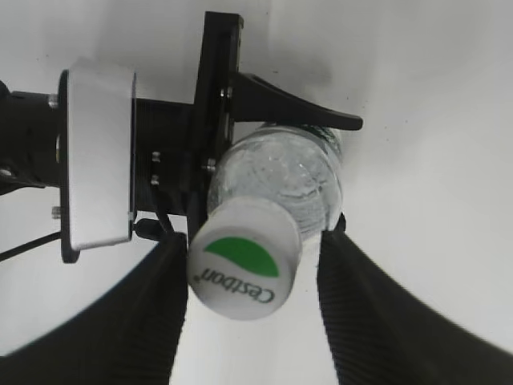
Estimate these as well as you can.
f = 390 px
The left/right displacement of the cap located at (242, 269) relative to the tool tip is 0.3 cm left.
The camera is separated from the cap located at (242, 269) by 10.0 cm.
